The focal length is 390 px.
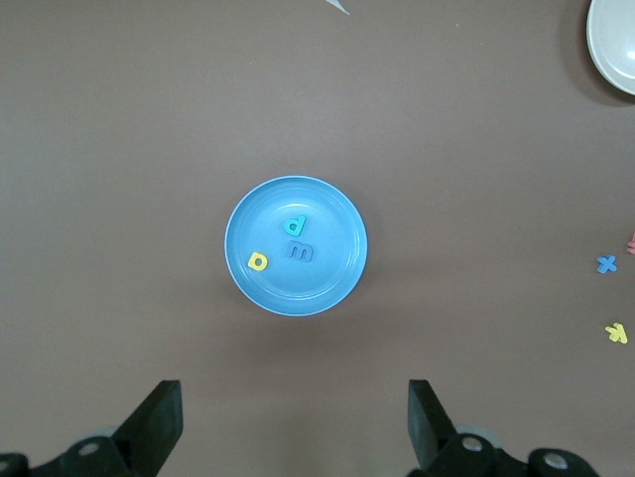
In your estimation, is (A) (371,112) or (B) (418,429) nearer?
(B) (418,429)

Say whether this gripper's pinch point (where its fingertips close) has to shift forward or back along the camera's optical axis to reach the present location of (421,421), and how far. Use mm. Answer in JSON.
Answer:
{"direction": "back", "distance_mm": 34}

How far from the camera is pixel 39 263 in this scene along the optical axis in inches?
21.87

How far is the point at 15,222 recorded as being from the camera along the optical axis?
54.6cm

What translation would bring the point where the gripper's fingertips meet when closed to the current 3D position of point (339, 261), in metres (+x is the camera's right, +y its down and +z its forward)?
(0.038, -0.035, 0.391)

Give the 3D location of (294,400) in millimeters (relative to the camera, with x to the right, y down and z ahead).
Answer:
(-41, 244, 593)

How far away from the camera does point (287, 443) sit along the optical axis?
60.3cm

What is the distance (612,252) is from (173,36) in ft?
2.301

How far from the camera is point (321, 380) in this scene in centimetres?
58.9

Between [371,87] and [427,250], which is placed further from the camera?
[427,250]

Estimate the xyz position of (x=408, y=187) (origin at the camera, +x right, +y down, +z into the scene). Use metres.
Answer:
(0.125, -0.079, 0.549)

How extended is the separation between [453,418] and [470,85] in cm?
50.0

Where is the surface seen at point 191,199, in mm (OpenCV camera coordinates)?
(-183, -62, 546)

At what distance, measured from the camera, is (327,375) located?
0.588 meters

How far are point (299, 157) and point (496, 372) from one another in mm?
444

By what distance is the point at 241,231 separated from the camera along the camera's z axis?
540 millimetres

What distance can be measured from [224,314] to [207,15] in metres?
0.415

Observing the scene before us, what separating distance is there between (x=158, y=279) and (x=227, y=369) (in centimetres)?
17.0

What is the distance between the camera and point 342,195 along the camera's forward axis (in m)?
0.523

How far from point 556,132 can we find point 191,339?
609mm

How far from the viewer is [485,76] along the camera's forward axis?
20.82 inches

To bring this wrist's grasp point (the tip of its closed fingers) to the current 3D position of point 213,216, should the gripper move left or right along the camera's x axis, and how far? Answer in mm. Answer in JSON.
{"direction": "left", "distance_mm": 142}

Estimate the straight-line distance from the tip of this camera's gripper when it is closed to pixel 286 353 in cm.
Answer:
43.2

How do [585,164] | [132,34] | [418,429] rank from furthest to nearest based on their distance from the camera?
[585,164]
[132,34]
[418,429]

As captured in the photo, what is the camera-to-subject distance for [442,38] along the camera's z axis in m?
0.520

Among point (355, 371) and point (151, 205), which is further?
point (355, 371)

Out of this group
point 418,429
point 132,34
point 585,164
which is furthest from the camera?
point 585,164
